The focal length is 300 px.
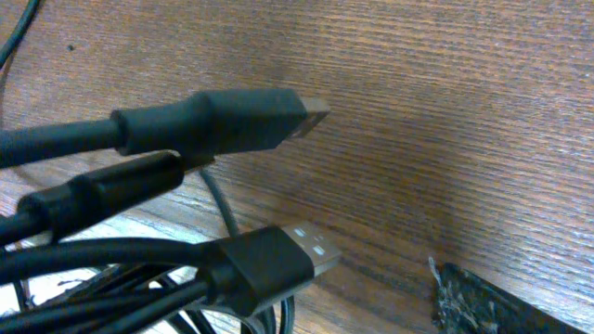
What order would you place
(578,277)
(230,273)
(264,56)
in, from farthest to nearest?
1. (264,56)
2. (578,277)
3. (230,273)

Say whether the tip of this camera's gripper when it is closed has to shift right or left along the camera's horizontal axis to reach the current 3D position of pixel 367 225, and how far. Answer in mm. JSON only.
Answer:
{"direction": "right", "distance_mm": 26}

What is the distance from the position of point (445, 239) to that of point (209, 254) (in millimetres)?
76

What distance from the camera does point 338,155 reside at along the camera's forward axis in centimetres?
11.2

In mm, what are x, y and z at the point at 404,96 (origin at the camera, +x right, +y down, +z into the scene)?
(39, -24, 106)

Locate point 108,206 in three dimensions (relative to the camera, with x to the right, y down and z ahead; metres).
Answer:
(-0.038, 0.008, 0.062)

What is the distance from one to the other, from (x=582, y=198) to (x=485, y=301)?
0.159 feet

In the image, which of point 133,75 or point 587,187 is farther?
point 133,75

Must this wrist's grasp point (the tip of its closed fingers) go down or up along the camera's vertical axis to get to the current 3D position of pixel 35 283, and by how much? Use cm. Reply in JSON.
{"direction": "down", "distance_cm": 2.8}

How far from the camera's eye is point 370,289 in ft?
0.345

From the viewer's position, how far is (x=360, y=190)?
0.108 m

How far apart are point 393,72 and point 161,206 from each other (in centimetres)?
11.2

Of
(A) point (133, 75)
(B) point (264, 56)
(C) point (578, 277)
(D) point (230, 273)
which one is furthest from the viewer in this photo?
(A) point (133, 75)

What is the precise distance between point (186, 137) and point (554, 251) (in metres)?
0.109

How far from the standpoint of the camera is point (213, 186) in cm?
12.8

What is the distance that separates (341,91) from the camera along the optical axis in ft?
0.372

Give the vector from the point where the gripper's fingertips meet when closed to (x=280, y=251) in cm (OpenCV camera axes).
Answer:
(-0.3, -1.3, -1.9)

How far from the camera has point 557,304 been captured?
0.088m

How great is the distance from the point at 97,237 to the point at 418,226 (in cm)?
14.9

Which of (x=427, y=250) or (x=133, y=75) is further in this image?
(x=133, y=75)

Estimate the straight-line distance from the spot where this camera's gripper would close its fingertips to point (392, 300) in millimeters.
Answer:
36

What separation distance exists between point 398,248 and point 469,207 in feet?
0.086

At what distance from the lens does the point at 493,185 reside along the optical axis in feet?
0.313

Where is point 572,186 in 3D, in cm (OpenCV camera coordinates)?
(8.3, 0.6, 8.9)

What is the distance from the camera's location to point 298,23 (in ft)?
0.396

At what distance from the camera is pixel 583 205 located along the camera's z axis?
0.289ft

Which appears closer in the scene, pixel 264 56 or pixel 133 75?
pixel 264 56
